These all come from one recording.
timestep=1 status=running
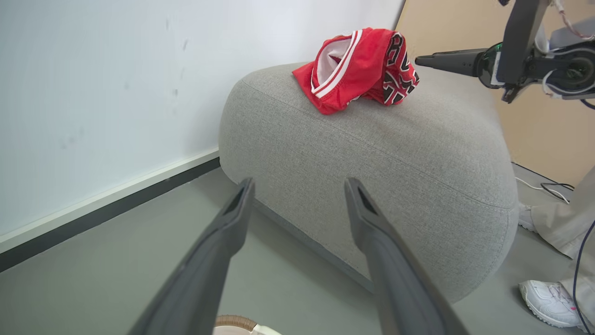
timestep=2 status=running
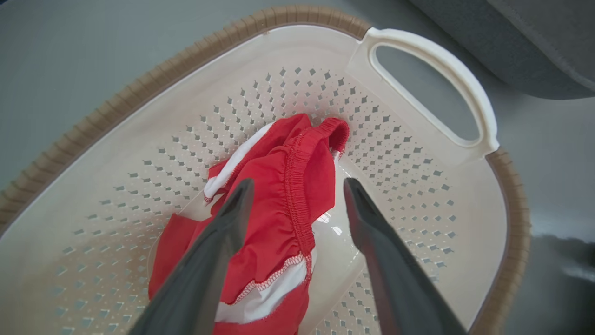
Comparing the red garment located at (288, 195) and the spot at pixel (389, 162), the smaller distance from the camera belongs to the red garment located at (288, 195).
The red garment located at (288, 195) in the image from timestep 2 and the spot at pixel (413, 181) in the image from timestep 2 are 12.3 centimetres apart.
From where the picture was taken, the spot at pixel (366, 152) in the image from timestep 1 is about 34.6 centimetres away.
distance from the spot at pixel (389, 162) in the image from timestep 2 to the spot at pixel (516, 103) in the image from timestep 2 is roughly 32.3 centimetres
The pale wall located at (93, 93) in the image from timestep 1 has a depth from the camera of 36.2 centimetres.
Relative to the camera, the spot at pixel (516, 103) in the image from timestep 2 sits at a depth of 36.3 centimetres.
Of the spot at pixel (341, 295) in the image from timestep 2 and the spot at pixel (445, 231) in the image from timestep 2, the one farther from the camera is the spot at pixel (341, 295) in the image from timestep 2.
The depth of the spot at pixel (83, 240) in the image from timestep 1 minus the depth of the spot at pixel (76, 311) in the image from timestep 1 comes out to 9.0 centimetres.
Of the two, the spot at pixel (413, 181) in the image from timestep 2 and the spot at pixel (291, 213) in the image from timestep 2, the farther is the spot at pixel (413, 181) in the image from timestep 2.
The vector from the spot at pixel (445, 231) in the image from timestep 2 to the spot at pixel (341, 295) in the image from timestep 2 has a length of 11.9 centimetres.
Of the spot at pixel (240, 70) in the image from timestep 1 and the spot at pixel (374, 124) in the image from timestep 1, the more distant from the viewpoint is the spot at pixel (240, 70) in the image from timestep 1.
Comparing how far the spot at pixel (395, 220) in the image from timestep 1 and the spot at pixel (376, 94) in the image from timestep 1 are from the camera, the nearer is the spot at pixel (395, 220) in the image from timestep 1.
